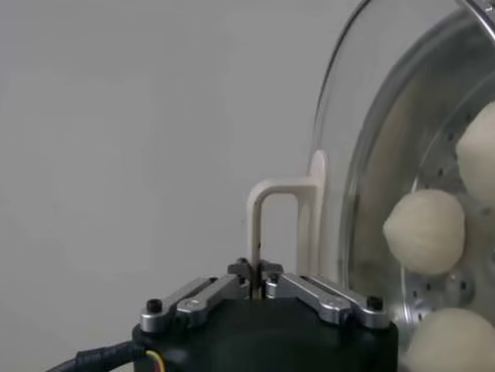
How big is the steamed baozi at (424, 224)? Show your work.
Actual span ≈ 7.4 cm
Endpoints: (424, 189), (424, 274)
Apparent span = 274 − 189 = 85 px
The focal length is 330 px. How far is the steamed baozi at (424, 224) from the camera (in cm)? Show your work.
Distance = focal length × actual span ÷ apparent span = 330 × 7.4 ÷ 85 = 28.7 cm
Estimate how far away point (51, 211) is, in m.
0.53
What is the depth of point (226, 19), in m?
0.49
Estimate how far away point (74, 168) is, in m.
0.52
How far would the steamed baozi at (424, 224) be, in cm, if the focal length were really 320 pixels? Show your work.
Distance = focal length × actual span ÷ apparent span = 320 × 7.4 ÷ 85 = 27.9 cm
